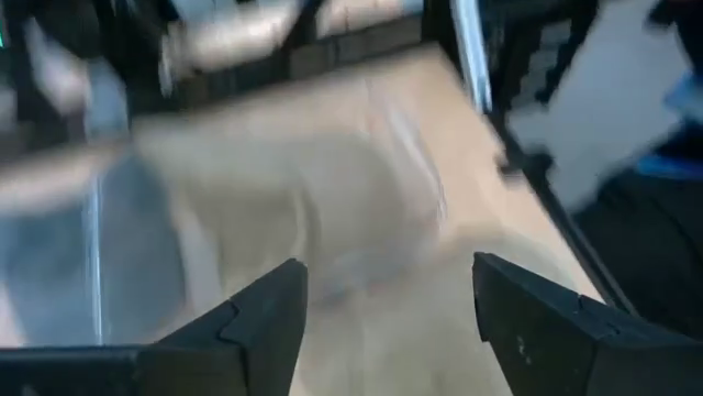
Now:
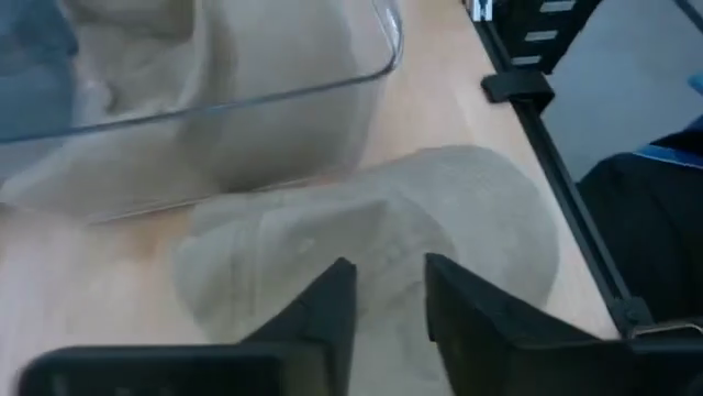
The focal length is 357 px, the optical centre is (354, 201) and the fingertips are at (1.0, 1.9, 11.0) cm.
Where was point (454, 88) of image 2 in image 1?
[473, 174]
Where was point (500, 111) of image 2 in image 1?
[517, 190]
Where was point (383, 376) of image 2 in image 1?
out of view
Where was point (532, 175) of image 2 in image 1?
[552, 246]
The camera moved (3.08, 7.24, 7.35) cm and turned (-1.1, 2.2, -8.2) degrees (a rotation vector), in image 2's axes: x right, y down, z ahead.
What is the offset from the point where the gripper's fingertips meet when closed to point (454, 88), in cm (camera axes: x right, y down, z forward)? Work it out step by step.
In image 1: (473, 174)
Lens distortion: small
With the camera's turn undone = (473, 174) rotated by (1.1, -2.2, 8.2) degrees = (461, 184)
Disparity in y = 184 - 88 = 96 px
Pixels from centre = 184 - 201 = -17 px
Depth = (focal length · move down - pixels from centre · move ahead) / disparity = (357 · 7.24 - (-17) · 7.35) / 96 = (2584.68 - (-124.95)) / 96 = 2709.63 / 96 = 28.2 cm
Right of the camera = (x - centre x) · depth / focal length = (454 - 354) · 28.2 / 357 = 7.9 cm
Down from the camera = (y - centre y) · depth / focal length = (88 - 201) · 28.2 / 357 = -8.9 cm
From the fingertips = (right, down, depth) - fingertips = (7.9, -8.9, 28.2) - (1.0, 1.9, 11.0) = (6.9, -10.8, 17.2) cm
Between the fingers? no
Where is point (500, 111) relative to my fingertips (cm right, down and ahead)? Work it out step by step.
In image 1: (517, 190)
Lens distortion: small
With the camera's turn undone = (517, 190) rotated by (1.1, -2.2, 8.2) degrees = (501, 205)
Disparity in y = 205 - 111 = 94 px
Pixels from centre = 205 - 201 = 4 px
Depth = (focal length · move down - pixels from centre · move ahead) / disparity = (357 · 7.24 - 4 · 7.35) / 94 = (2584.68 - 29.4) / 94 = 2555.28 / 94 = 27.2 cm
Right of the camera = (x - centre x) · depth / focal length = (500 - 354) · 27.2 / 357 = 11.1 cm
Down from the camera = (y - centre y) · depth / focal length = (111 - 201) · 27.2 / 357 = -6.9 cm
From the fingertips = (right, down, depth) - fingertips = (11.1, -6.9, 27.2) - (1.0, 1.9, 11.0) = (10.1, -8.8, 16.2) cm
Between the fingers? no
